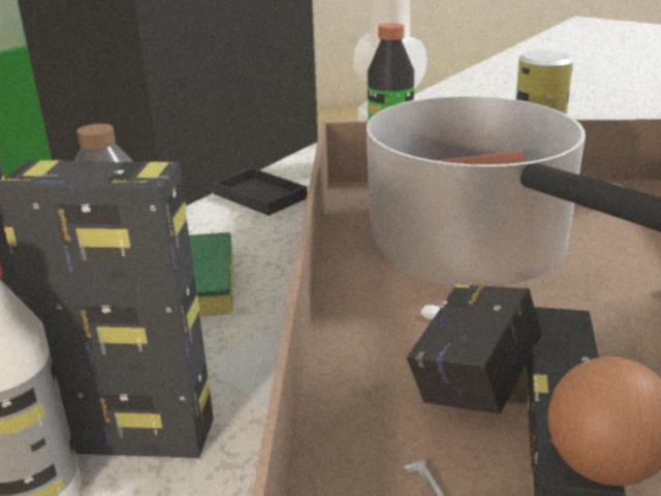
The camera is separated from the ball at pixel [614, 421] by 0.363m.
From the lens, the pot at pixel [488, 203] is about 0.621m away.
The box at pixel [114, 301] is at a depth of 0.438m.
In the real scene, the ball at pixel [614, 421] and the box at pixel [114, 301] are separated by 0.278m, point to point.
